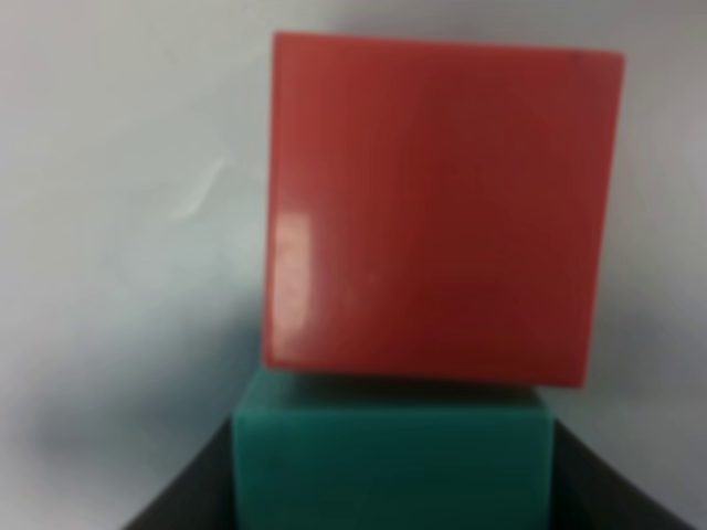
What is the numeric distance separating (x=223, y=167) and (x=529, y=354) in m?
0.062

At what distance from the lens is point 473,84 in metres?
0.080

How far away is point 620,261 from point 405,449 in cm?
5.0

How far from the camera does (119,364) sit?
4.83 inches

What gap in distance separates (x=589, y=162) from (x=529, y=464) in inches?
1.72

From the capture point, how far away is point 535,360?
0.281 ft

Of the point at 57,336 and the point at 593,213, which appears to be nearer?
the point at 593,213

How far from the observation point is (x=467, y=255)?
8.4 centimetres

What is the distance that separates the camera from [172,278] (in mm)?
120

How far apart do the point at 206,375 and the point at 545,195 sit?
72 millimetres

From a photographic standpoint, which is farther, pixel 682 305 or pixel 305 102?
pixel 682 305

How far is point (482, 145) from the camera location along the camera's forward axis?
0.268 feet

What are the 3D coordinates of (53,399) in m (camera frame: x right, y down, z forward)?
(-0.055, 0.024, 0.124)

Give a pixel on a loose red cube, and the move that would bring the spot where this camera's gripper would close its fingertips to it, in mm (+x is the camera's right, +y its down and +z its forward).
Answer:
[442, 210], offset (8, -37, -37)

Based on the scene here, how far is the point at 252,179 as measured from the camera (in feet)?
0.387

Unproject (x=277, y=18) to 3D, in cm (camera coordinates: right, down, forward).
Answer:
(-1.3, -4.2, 11.4)

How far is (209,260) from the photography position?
12.0 cm

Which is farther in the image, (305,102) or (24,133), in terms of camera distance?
(24,133)
